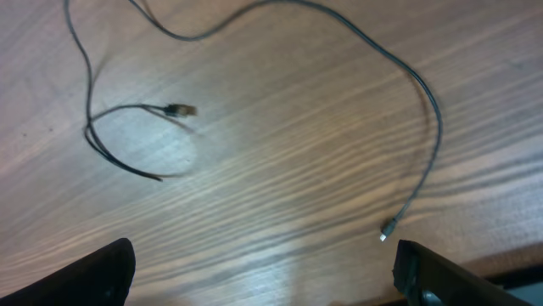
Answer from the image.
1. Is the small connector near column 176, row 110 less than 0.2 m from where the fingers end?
no
